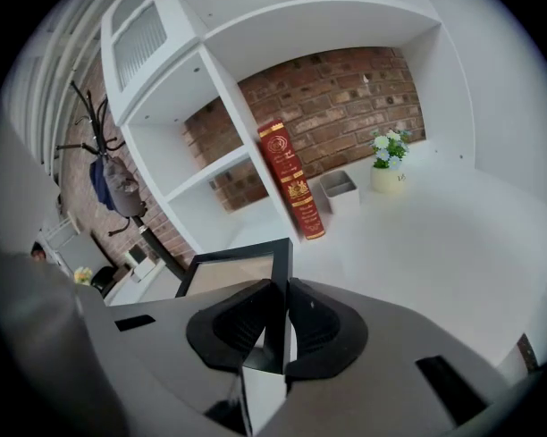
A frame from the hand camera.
### For the log: distance between the grey container @ column 339, row 189 and the spot at column 198, row 253? Use centimetres. Roughly is fine.
Looks like 46 cm.

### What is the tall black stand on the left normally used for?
It is normally used for hanging up things like hats and coats.

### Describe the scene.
A gripper with black fingers is holding a black-framed object in front of a white shelving unit. On the unit are a red book with gold decoration, a small square container and a potted plant with pale flowers, with a brick wall behind. To the left, a black stand with hats on it stands near another brick wall.

### What's the distance from my viewpoint to the grey container @ column 339, row 189? Use centimetres. Roughly is fine.
37 cm from the camera.

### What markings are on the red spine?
It has gold-coloured decorations and lettering.

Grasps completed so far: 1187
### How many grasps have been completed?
1187 grasps have been completed so far.

